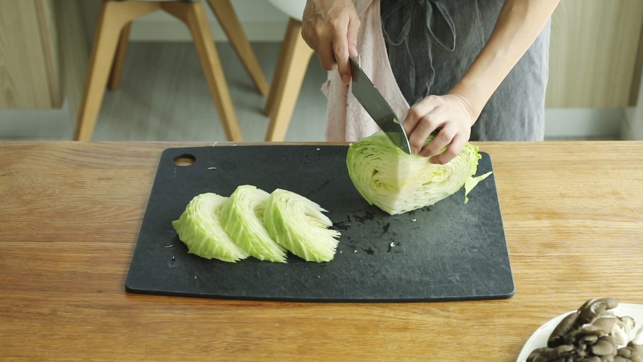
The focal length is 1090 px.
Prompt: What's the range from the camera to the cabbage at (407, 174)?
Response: About 4.3 feet

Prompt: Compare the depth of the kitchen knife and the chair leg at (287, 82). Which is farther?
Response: The chair leg

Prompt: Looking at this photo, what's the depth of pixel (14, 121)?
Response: About 8.6 feet

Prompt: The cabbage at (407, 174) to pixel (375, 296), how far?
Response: About 0.6 feet

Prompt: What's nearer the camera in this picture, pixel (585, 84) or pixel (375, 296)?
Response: Pixel (375, 296)

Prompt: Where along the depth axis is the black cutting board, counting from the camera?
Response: About 4.2 feet

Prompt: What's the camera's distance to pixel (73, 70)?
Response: About 8.5 feet

